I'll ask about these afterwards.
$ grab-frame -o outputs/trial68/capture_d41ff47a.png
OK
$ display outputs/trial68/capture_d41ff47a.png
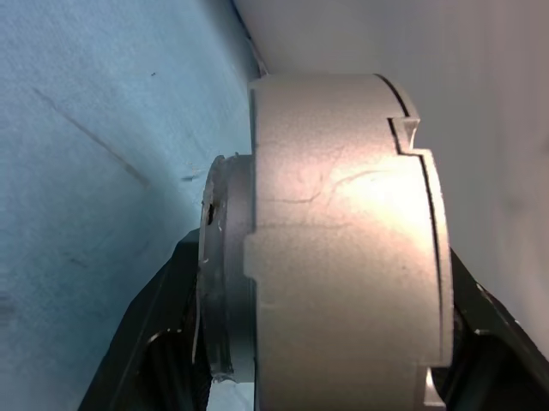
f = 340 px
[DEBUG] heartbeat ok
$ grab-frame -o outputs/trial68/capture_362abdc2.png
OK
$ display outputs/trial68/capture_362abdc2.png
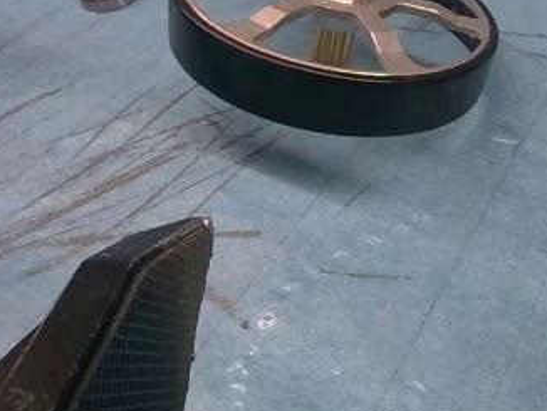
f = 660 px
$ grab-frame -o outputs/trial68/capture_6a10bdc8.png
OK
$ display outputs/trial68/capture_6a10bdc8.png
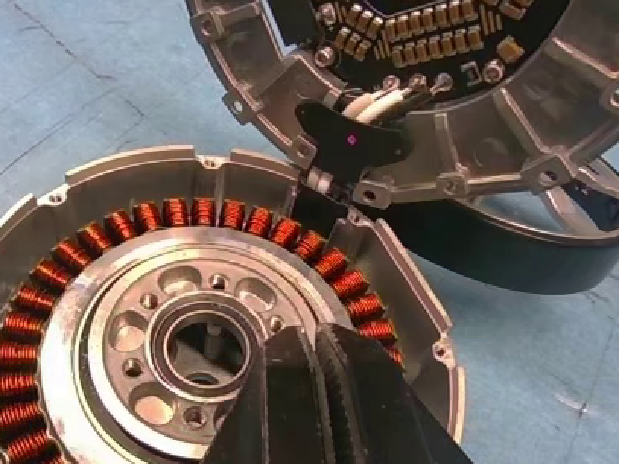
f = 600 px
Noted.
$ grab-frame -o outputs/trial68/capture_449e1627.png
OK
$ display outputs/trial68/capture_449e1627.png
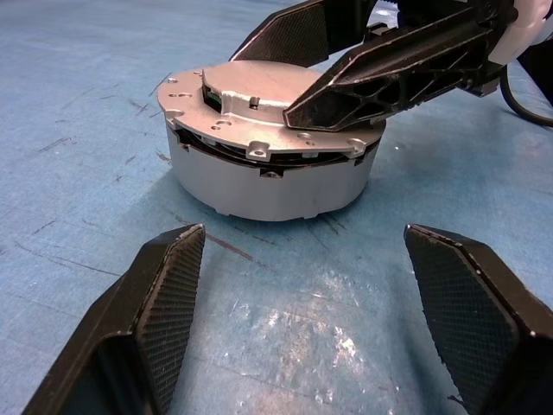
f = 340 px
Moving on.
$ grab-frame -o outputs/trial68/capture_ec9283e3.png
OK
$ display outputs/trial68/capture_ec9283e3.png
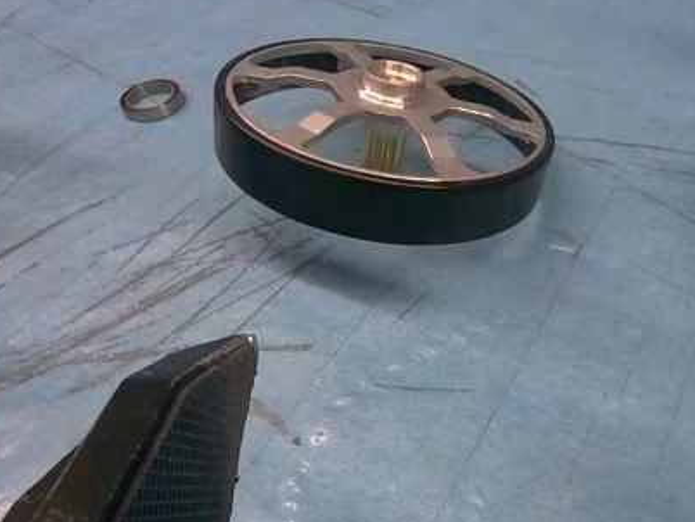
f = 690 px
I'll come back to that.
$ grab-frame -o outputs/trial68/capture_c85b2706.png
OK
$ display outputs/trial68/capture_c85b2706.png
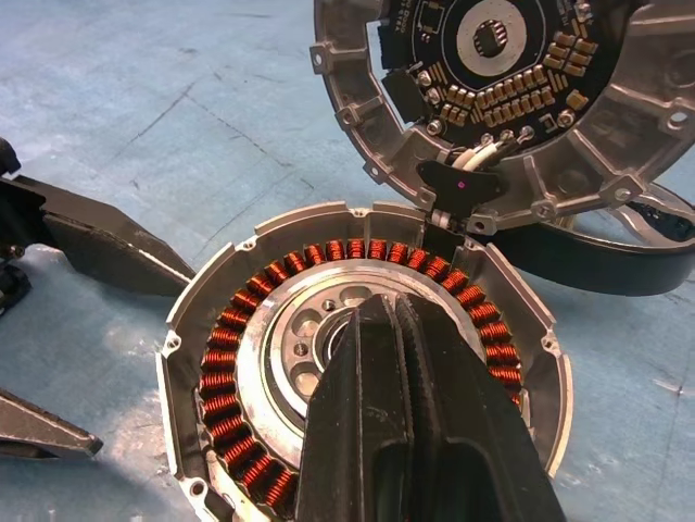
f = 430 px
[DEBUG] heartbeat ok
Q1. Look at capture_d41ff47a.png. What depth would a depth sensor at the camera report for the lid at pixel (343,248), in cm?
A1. From where the picture was taken, the lid at pixel (343,248) is about 5.9 centimeters away.

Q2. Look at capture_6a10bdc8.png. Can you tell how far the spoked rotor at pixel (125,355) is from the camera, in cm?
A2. The depth of the spoked rotor at pixel (125,355) is 10.4 centimeters.

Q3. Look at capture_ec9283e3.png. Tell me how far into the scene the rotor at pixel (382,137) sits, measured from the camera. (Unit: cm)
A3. Relative to the camera, the rotor at pixel (382,137) sits at a depth of 18.5 centimeters.

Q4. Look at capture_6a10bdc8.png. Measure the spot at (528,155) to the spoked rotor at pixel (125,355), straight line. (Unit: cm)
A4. The distance from the spot at (528,155) to the spoked rotor at pixel (125,355) is 8.0 centimeters.

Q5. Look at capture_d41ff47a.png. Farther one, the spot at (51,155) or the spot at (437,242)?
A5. Of the spot at (51,155) and the spot at (437,242), the camera is farther from the spot at (51,155).

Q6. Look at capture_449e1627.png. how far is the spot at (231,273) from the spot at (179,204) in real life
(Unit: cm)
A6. Measured in 3D, the distance from the spot at (179,204) to the spot at (231,273) is 4.6 centimeters.

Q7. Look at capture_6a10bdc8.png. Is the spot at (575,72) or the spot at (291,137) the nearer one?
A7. Looking at the spot at (575,72) and the spot at (291,137), the camera sits closer to the spot at (575,72).

